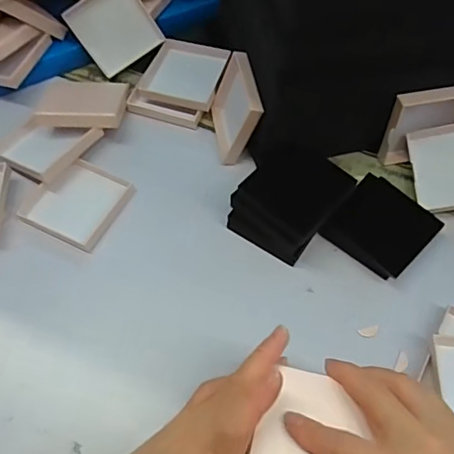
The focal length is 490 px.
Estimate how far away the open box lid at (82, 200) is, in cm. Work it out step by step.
Opposite edges: (39, 184), (113, 221)
Physical size ≈ 7.7 cm
Size in the image = √((113 − 39)² + (221 − 184)²) = 83 px
Depth = focal length × physical size ÷ size in the image = 490 × 7.7 ÷ 83 = 45.5 cm
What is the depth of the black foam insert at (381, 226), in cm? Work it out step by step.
Opposite edges: (345, 200), (418, 255)
Physical size ≈ 8.2 cm
Size in the image = √((418 − 345)² + (255 − 200)²) = 91 px
Depth = focal length × physical size ÷ size in the image = 490 × 8.2 ÷ 91 = 44.2 cm
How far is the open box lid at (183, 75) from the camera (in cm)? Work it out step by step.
Opposite edges: (136, 88), (230, 52)
Physical size ≈ 10.4 cm
Size in the image = √((230 − 136)² + (88 − 52)²) = 101 px
Depth = focal length × physical size ÷ size in the image = 490 × 10.4 ÷ 101 = 50.5 cm
